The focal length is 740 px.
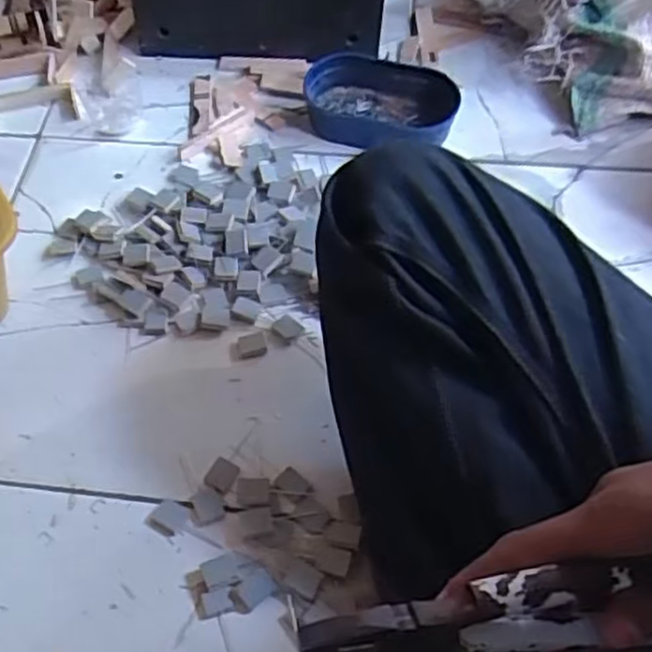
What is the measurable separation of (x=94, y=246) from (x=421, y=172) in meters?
0.352

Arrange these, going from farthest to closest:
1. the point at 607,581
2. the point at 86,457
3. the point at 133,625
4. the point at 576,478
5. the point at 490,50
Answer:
the point at 490,50
the point at 86,457
the point at 133,625
the point at 576,478
the point at 607,581

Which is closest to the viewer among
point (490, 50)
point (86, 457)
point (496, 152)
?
point (86, 457)

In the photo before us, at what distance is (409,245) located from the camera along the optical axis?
17.88 inches

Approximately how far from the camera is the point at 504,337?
443 mm

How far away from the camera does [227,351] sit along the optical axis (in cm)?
63.9

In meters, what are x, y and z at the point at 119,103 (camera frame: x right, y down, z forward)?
(-0.229, -0.244, 0.807)

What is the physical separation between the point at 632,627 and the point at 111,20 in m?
0.842

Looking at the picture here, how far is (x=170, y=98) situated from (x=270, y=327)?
1.109 ft

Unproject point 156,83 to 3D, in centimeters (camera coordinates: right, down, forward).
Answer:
(-19.5, -27.5, 84.3)

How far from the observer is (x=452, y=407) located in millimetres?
447

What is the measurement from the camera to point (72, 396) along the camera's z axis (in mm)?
603

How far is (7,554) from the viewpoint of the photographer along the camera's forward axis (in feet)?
1.723

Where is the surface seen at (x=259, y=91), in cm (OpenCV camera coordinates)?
(-7.7, -26.0, 83.3)

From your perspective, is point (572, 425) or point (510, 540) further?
point (572, 425)

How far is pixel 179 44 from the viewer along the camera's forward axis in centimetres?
85.6

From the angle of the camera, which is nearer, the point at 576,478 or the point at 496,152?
the point at 576,478

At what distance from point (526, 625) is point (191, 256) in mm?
456

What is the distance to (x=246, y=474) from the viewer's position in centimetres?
56.5

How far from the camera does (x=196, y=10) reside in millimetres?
819

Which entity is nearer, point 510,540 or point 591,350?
point 510,540

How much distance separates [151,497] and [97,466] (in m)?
0.051

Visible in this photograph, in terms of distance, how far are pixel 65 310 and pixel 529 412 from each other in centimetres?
42.0
